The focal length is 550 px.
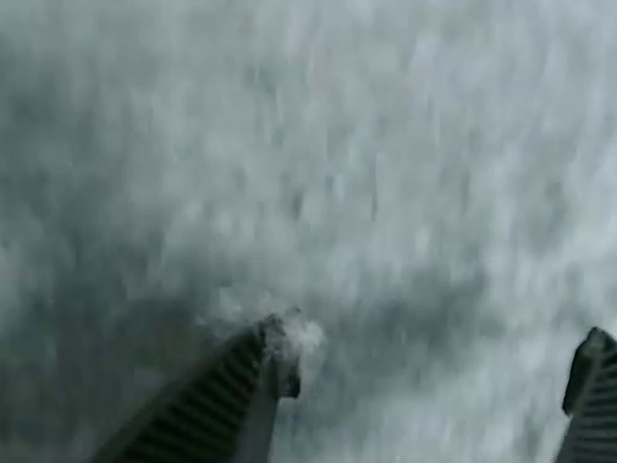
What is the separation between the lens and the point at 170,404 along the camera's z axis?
0.304ft

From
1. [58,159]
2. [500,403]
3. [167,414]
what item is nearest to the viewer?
[167,414]

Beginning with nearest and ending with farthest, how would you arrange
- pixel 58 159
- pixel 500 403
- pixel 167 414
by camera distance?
pixel 167 414 < pixel 500 403 < pixel 58 159

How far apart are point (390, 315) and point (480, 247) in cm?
3.1

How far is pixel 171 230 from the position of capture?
15.2cm

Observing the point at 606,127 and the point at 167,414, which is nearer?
the point at 167,414

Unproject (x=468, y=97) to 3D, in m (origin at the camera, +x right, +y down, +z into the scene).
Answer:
(0.046, -0.039, 0.157)

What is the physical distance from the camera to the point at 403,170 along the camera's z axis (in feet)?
0.501

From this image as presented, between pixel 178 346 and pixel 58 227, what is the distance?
0.152ft

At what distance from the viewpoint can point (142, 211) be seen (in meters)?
0.153

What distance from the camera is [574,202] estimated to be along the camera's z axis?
0.148 metres

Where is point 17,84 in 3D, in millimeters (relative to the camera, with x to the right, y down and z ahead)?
(-83, -42, 164)

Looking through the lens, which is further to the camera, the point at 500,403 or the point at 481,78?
the point at 481,78

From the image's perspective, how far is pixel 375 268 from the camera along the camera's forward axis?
0.147 meters

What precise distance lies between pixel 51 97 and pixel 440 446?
14.2cm

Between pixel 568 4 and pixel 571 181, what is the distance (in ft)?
0.188

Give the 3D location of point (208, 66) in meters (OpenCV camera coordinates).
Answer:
(-0.029, -0.048, 0.163)

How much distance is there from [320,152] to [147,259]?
0.181 feet

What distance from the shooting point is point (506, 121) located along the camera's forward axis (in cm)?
15.5

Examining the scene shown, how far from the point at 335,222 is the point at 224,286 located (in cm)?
3.4

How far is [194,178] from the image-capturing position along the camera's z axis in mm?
155

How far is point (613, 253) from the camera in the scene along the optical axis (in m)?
0.145
